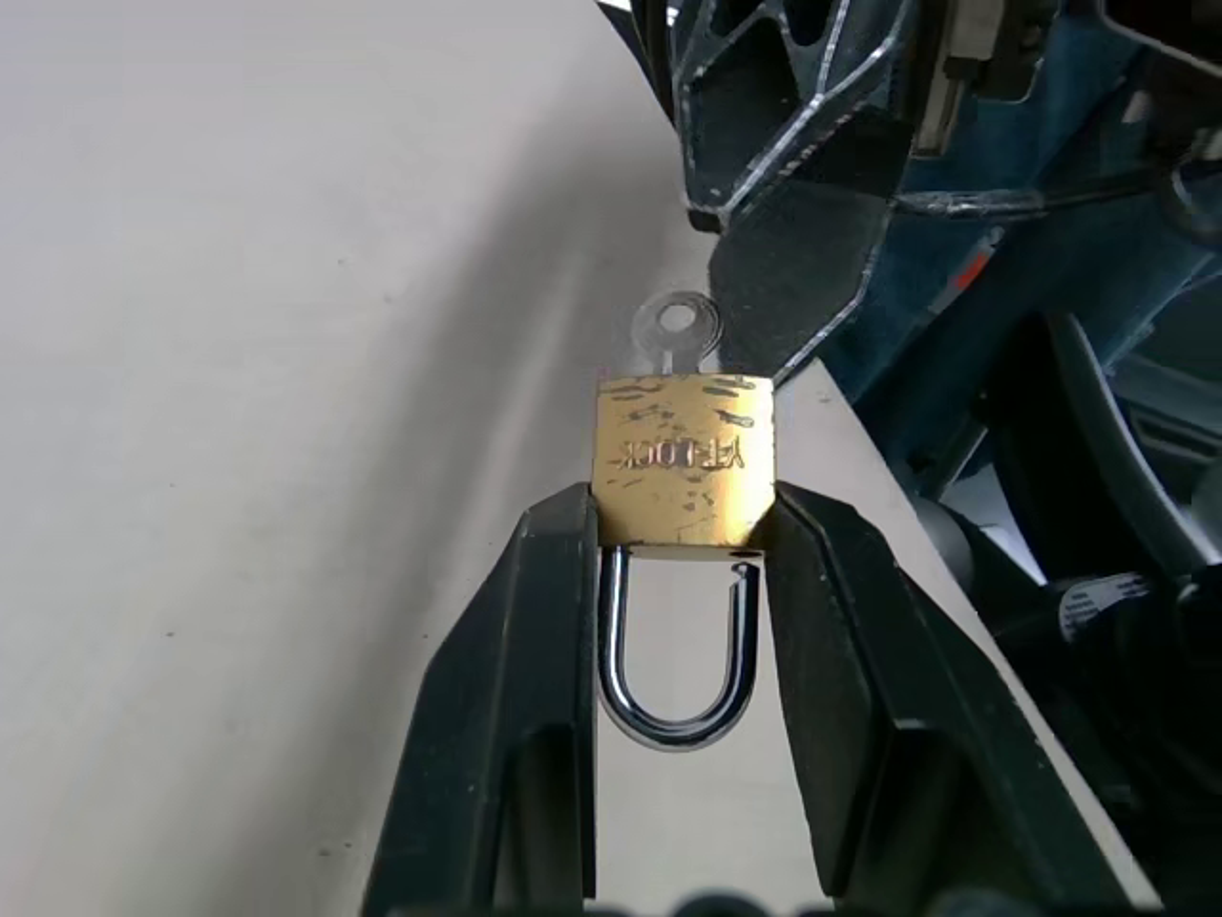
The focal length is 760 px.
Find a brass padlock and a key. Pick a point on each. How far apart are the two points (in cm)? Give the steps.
Brass padlock: pixel (680, 469), depth ~ 9.2 cm
Key: pixel (673, 335), depth ~ 10.6 cm
Difference in the image plane ~ 1.9 cm
Depth difference = 10.6 - 9.2 = 1.4 cm
Distance = sqrt(difference in the image plane**2 + depth difference**2) = sqrt(1.9**2 + 1.4**2) = 2.4 cm
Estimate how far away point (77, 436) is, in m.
0.166
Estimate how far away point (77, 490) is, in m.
0.159
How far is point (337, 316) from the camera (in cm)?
21.7
